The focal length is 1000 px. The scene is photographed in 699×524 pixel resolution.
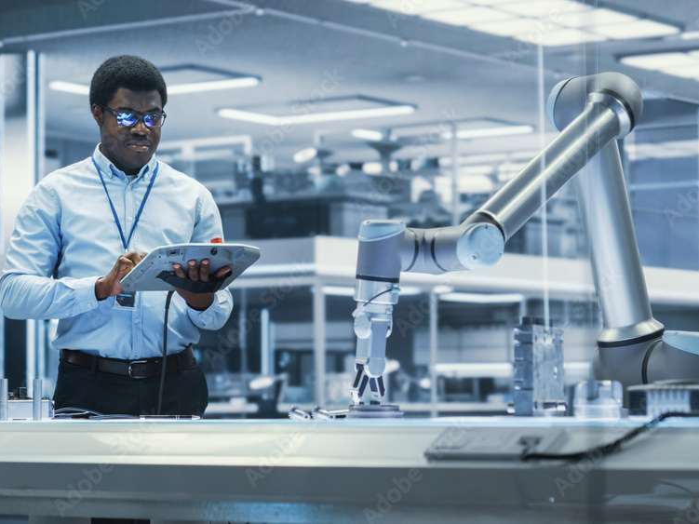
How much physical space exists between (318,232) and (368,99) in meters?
2.31

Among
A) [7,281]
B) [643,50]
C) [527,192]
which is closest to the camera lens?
[527,192]

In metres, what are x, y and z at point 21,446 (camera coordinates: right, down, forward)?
(-0.42, 0.24, 1.28)

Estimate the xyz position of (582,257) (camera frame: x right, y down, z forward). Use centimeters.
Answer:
(31, -1, 132)

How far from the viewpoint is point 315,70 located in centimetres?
836

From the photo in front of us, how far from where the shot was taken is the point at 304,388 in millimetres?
6866

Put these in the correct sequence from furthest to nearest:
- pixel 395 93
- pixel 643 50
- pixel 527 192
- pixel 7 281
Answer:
pixel 395 93 > pixel 643 50 > pixel 7 281 > pixel 527 192

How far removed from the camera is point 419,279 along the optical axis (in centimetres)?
716

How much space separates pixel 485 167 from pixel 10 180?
4065 mm

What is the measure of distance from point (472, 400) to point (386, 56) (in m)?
2.77

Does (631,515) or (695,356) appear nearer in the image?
(631,515)

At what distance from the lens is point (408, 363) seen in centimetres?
715

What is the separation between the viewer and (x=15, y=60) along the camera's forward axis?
743 cm

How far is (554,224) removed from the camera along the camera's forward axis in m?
6.92

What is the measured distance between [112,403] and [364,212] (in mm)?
5505

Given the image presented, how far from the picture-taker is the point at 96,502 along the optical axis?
1209 millimetres

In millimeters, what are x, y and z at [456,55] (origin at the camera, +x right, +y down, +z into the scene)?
(840, -1623, 7829)

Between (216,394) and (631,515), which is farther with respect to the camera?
(216,394)

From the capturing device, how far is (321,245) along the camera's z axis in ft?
22.7

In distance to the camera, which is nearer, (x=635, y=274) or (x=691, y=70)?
(x=635, y=274)

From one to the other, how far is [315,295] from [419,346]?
919mm

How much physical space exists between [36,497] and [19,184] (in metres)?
6.24

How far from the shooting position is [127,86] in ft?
6.09
